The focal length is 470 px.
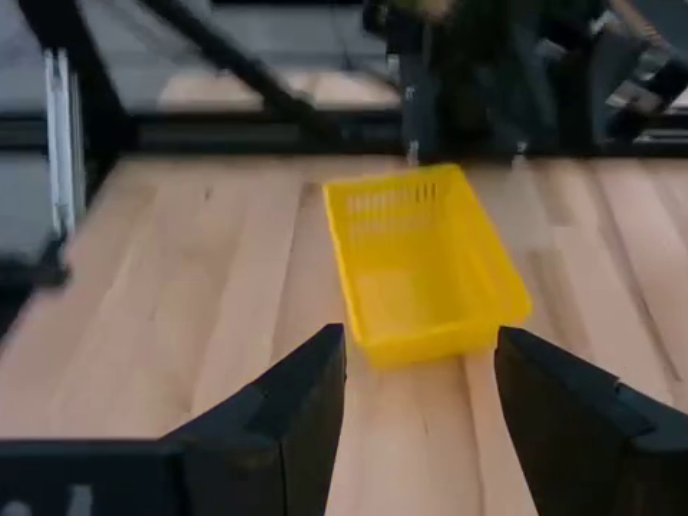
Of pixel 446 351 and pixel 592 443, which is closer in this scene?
pixel 592 443

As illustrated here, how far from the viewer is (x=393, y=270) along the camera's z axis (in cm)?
38.1

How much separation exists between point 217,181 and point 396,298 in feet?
0.752

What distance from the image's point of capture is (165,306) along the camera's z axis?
14.64 inches

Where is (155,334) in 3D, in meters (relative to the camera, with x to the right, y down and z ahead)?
(-0.138, 0.057, 0.355)

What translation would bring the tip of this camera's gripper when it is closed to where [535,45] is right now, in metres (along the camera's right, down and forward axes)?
(0.073, -0.122, 0.109)

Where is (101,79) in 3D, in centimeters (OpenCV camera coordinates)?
(-22.8, -16.8, 45.7)

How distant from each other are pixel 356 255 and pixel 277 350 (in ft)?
0.340

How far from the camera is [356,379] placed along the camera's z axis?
318 millimetres

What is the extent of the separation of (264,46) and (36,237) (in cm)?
42.4

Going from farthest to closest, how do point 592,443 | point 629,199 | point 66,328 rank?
point 629,199 > point 66,328 > point 592,443

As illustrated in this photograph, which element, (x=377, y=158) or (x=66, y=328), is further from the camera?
(x=377, y=158)

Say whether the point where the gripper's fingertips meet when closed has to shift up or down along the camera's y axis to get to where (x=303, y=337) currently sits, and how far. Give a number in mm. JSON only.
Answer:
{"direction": "down", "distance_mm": 39}

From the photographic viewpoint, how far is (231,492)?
0.143 feet

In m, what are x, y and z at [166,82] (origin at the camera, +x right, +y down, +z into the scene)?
(-0.215, -0.215, 0.589)

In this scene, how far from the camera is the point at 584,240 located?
390 millimetres

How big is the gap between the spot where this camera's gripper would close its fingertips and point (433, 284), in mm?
265

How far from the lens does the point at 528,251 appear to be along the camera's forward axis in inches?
15.17

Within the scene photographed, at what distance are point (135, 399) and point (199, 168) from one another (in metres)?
0.254

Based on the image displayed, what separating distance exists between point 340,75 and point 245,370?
16.52 inches

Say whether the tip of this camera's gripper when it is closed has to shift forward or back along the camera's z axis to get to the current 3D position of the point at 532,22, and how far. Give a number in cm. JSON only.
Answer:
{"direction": "forward", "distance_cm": 11.4}

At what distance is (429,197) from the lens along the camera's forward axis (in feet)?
1.258

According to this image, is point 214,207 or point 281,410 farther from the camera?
point 214,207

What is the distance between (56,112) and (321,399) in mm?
463

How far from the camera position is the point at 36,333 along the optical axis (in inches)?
14.26

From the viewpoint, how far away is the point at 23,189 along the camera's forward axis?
1.583 ft

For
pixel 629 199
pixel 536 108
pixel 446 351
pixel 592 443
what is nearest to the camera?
pixel 592 443
